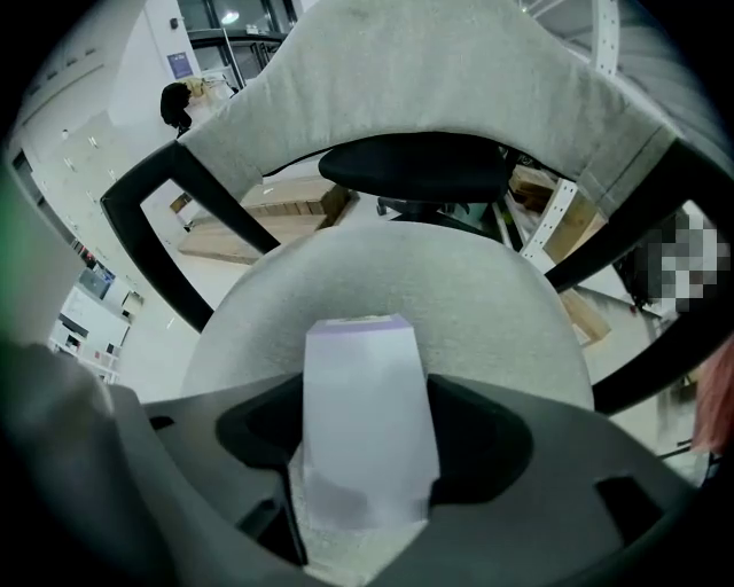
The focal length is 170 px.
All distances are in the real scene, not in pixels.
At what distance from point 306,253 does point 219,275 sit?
1153 millimetres

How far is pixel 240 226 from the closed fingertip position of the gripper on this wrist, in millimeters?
258

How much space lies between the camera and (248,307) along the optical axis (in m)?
0.171

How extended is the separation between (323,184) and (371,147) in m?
0.647

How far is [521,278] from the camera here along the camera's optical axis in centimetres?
14.7

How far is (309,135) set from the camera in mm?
196

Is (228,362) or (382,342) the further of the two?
(228,362)

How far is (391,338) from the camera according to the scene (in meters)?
0.089

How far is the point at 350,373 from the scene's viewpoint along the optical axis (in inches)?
3.14

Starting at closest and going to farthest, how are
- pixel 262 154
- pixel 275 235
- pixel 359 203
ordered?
1. pixel 262 154
2. pixel 275 235
3. pixel 359 203

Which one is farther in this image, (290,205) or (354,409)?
(290,205)

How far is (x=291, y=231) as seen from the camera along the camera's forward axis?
0.878 m

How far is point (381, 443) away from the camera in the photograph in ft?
0.203

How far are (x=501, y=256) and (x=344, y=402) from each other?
0.213 meters

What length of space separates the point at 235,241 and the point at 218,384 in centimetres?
117.1

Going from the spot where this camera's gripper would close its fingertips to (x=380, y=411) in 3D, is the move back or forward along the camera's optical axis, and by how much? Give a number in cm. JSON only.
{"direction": "back", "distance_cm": 3.6}

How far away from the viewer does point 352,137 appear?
8.23 inches

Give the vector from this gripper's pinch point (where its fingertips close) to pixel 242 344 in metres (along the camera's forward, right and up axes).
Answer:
(0.039, -0.118, -0.005)

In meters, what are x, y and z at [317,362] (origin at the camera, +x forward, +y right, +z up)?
(0.083, -0.026, -0.039)

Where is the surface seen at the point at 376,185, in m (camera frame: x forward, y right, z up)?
(0.390, 0.024, 0.253)

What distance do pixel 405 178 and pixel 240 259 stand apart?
101.9 cm

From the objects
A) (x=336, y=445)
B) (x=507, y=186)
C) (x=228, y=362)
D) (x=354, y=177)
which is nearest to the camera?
(x=336, y=445)

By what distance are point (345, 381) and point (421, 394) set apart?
0.124 feet

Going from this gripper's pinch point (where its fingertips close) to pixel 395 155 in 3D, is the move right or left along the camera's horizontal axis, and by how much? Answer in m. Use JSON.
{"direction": "right", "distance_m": 0.075}

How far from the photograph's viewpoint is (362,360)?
0.083m

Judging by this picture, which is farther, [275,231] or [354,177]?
[275,231]

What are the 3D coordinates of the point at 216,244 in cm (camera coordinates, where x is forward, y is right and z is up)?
(100.5, -111.1, 31.0)
